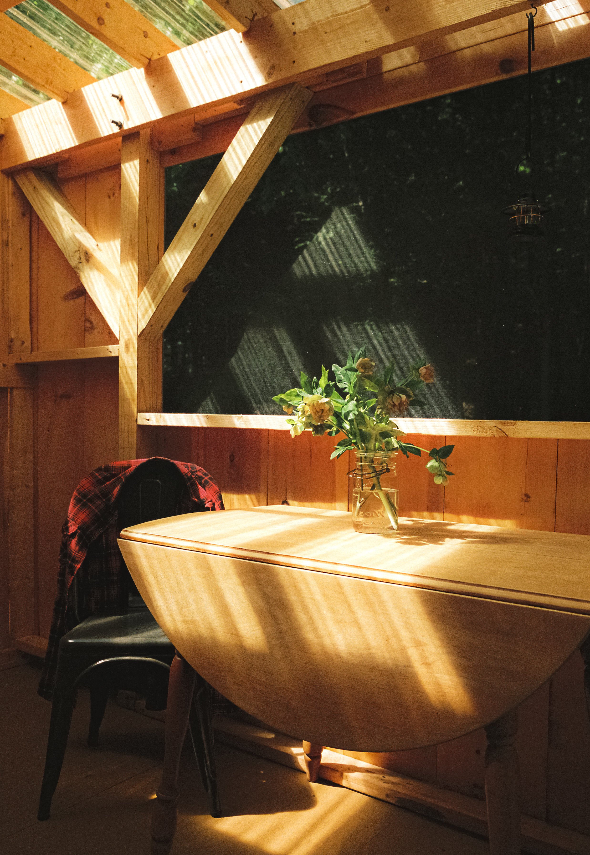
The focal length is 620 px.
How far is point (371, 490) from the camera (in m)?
1.55
